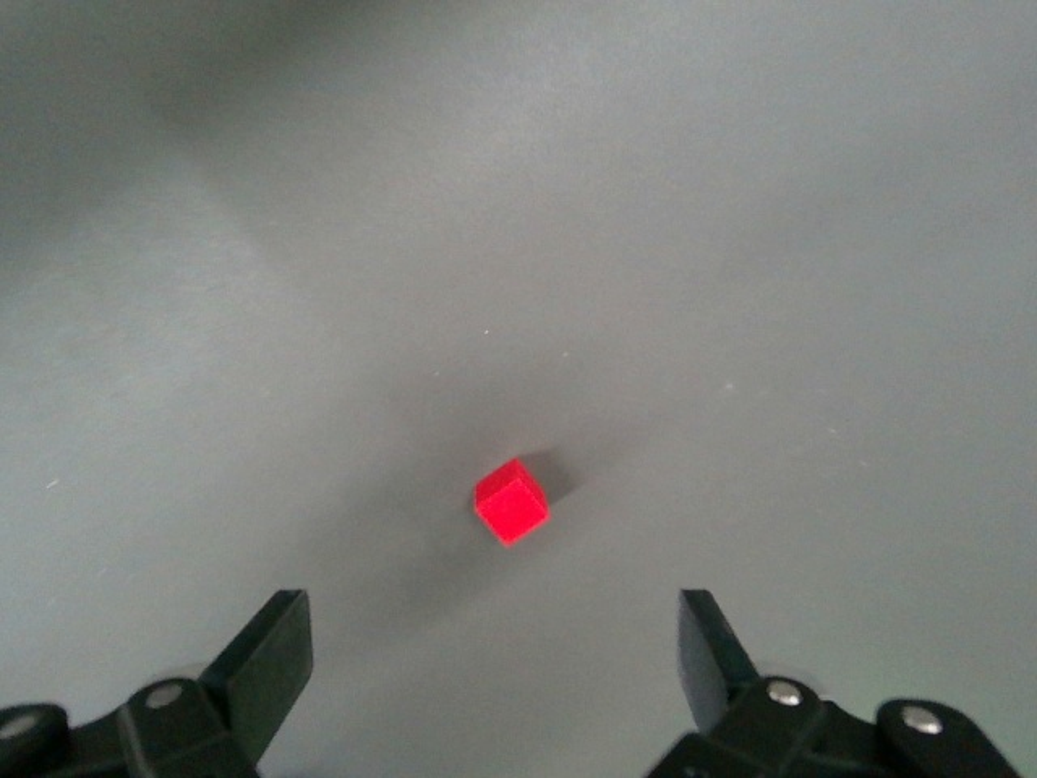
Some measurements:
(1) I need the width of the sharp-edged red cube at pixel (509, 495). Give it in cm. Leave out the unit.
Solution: 4
